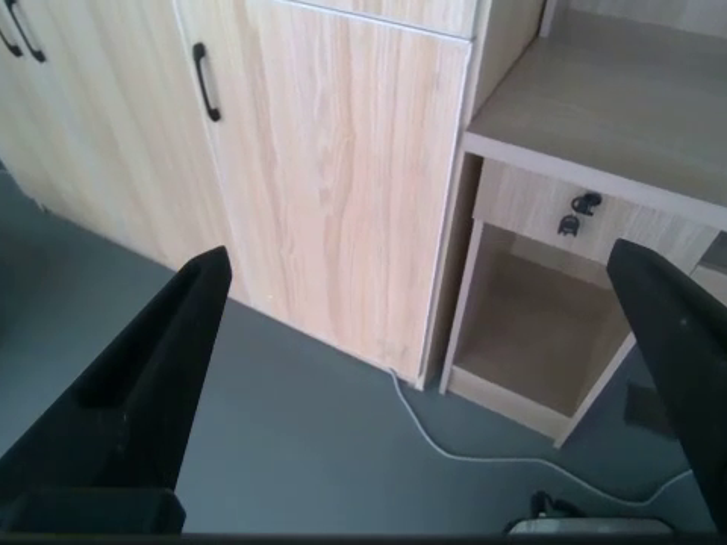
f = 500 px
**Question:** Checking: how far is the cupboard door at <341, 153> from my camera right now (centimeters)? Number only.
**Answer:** 73.3

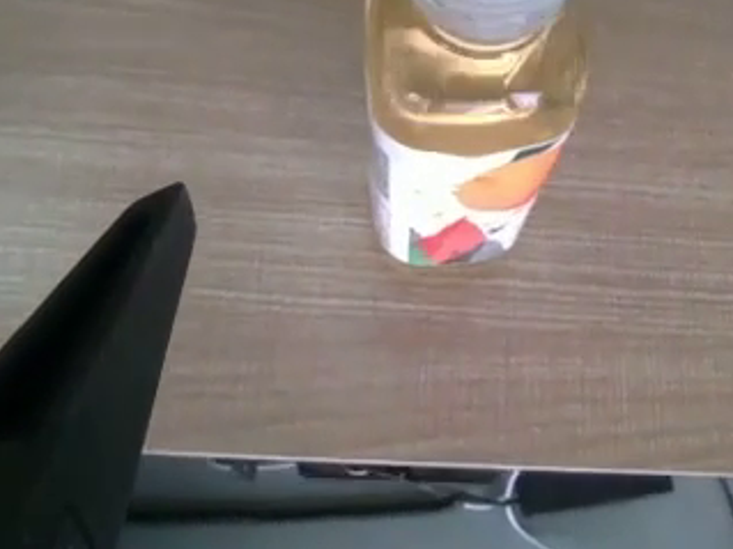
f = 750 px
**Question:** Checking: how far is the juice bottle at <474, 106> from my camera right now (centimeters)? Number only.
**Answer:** 19.3

